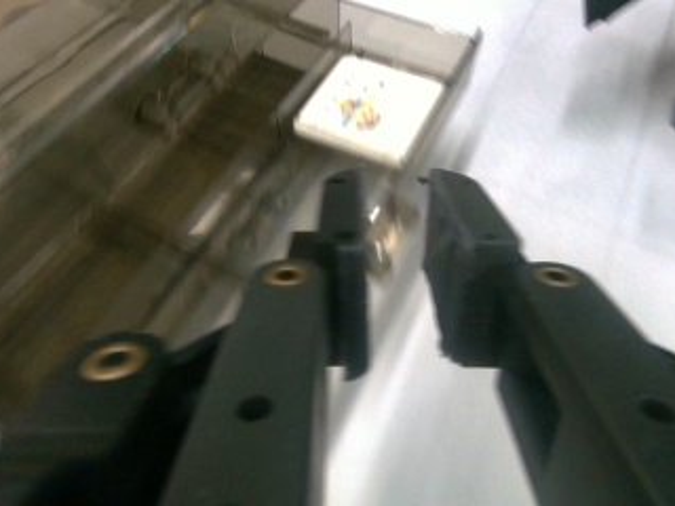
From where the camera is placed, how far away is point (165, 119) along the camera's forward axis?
0.277 metres

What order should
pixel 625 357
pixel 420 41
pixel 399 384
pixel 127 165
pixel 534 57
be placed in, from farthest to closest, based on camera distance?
1. pixel 534 57
2. pixel 127 165
3. pixel 420 41
4. pixel 399 384
5. pixel 625 357

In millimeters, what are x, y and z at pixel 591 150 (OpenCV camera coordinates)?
(152, -61, 264)

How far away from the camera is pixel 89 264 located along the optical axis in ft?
0.752

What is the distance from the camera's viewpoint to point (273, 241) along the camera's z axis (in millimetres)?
233

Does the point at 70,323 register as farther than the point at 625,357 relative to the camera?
Yes

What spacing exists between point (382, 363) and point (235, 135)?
15.6 cm

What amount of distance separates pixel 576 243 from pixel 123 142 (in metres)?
0.257

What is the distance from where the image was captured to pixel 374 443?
18.3 cm

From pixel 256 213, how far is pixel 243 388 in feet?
0.624

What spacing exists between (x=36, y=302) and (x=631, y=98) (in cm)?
36.1

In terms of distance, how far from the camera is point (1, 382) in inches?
7.87

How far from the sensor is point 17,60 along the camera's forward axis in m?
0.306

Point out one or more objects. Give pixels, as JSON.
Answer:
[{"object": "small shiny handle", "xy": [380, 226]}, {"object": "white card", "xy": [372, 95]}]

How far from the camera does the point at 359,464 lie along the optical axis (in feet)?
0.588

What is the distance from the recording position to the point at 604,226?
0.776 ft

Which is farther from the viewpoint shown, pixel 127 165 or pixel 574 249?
pixel 127 165

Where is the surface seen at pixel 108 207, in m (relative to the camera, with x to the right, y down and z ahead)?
(-0.119, -0.024, 0.246)
